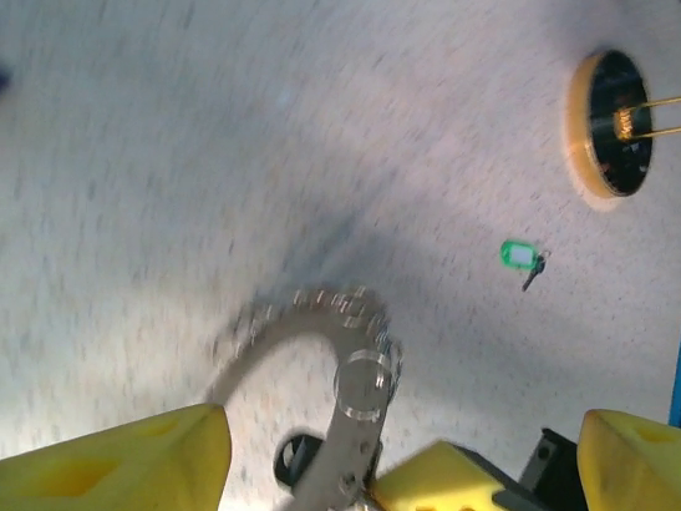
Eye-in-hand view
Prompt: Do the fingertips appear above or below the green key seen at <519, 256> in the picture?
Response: Below.

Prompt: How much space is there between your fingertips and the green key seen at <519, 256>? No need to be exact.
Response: 362 millimetres.

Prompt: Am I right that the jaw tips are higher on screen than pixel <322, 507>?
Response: Yes.

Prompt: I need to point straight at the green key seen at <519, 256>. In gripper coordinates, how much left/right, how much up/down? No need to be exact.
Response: 103 millimetres right, 125 millimetres down.

